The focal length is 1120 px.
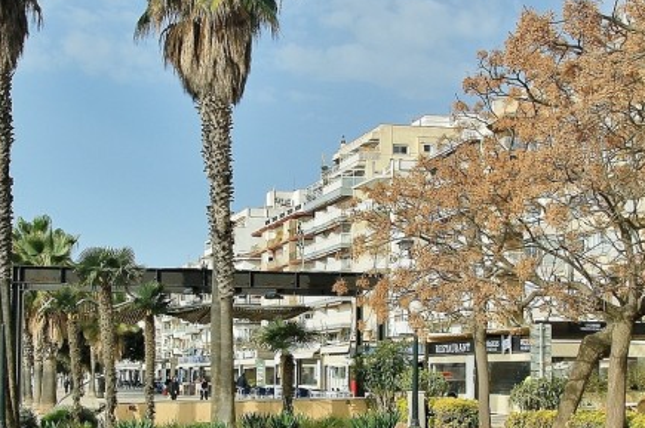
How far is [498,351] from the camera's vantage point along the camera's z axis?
38.0 m

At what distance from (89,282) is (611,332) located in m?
20.7

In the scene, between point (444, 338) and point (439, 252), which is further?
point (444, 338)

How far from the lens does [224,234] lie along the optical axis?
92.9 feet

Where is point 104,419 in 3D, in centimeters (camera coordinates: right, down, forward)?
(-570, 539, 2885)

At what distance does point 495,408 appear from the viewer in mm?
37985

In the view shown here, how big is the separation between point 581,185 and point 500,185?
2213mm

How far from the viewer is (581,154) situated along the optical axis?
1593cm

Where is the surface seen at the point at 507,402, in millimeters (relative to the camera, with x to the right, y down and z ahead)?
(5719, 5821, 34337)

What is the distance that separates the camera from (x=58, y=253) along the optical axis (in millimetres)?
53623

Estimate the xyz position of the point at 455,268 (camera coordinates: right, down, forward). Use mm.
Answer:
(2538, 1054, 21318)

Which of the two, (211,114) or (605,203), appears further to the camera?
(211,114)

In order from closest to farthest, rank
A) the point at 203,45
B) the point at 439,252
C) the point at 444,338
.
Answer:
the point at 439,252
the point at 203,45
the point at 444,338

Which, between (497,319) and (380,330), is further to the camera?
(380,330)

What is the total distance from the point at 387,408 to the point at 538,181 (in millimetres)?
17691

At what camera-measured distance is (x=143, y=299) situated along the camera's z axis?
3882 centimetres

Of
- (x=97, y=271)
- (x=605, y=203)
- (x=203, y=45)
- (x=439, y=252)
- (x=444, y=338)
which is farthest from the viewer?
(x=444, y=338)

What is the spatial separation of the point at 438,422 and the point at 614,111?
15.2 m

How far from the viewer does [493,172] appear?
18.6m

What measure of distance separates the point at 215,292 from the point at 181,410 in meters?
5.85

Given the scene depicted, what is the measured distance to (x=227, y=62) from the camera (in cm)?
2818

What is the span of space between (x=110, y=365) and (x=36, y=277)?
4.54 metres

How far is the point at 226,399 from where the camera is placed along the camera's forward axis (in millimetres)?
27207
